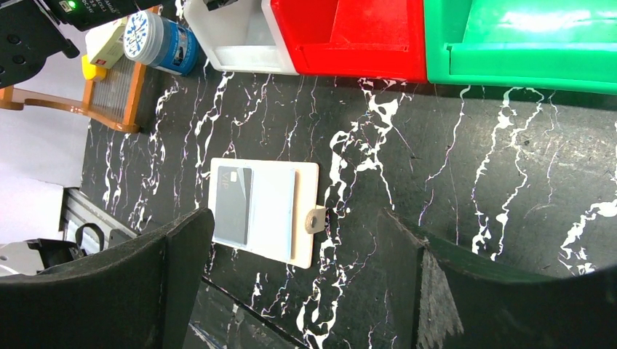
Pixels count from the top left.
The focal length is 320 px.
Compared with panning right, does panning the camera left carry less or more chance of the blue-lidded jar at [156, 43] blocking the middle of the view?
more

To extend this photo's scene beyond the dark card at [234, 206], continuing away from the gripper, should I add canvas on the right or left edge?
left

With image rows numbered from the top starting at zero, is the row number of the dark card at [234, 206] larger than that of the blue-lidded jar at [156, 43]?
yes

